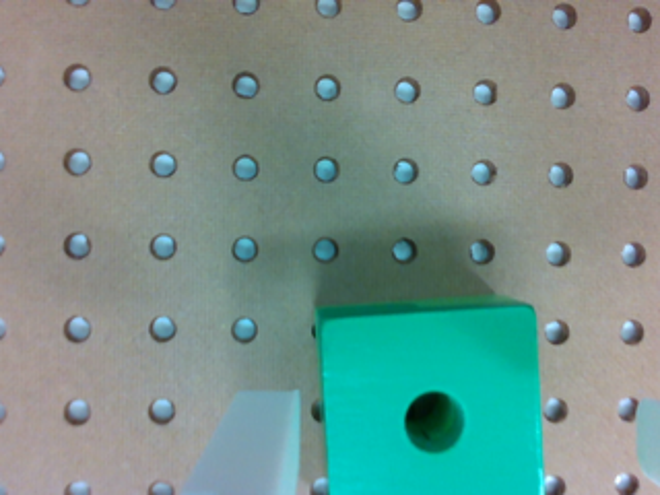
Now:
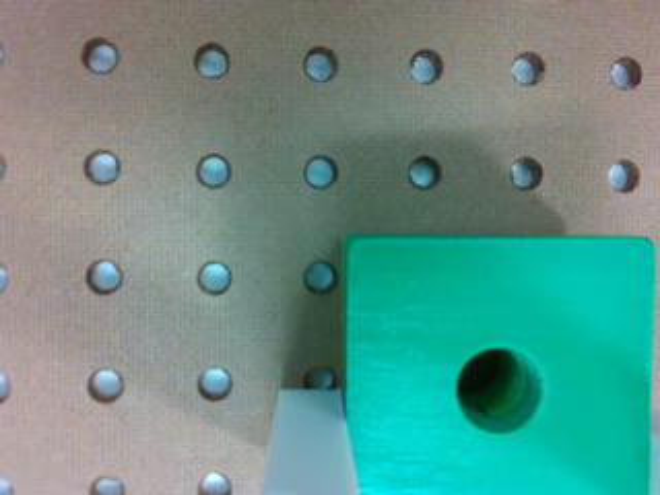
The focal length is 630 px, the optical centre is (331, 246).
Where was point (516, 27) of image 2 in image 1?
[475, 142]
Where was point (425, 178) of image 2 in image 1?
[406, 254]
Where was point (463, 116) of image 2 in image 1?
[433, 208]
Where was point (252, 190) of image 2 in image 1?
[274, 264]
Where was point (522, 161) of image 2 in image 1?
[479, 242]
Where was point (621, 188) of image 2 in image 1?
[557, 262]
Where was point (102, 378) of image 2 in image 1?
[158, 404]
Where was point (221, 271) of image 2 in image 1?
[249, 324]
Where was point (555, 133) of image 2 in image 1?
[505, 221]
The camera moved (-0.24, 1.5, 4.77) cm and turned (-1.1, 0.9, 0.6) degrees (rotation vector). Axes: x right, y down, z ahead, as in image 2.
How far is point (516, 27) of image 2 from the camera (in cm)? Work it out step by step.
In image 1: (475, 142)
Lens distortion: small
Without the rotation = (475, 142) rotated by (1.1, -0.9, -0.6) degrees = (464, 128)
Shift in y = 128 − 27 = 101 px
Pixels from centre = 128 − 246 = -118 px
Depth = (focal length × move down − pixels from centre × move ahead) / shift = (630 × 1.5 − (-118) × 4.77) / 101 = (945 − (-562.86)) / 101 = 1507.86 / 101 = 14.9 cm
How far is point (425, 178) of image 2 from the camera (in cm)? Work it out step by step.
In image 1: (406, 254)
Lens distortion: small
Without the rotation = (406, 254) rotated by (1.1, -0.9, -0.6) degrees = (396, 241)
Shift in y = 241 − 178 = 63 px
Pixels from centre = 241 − 246 = -5 px
Depth = (focal length × move down − pixels from centre × move ahead) / shift = (630 × 1.5 − (-5) × 4.77) / 63 = (945 − (-23.85)) / 63 = 968.85 / 63 = 15.4 cm
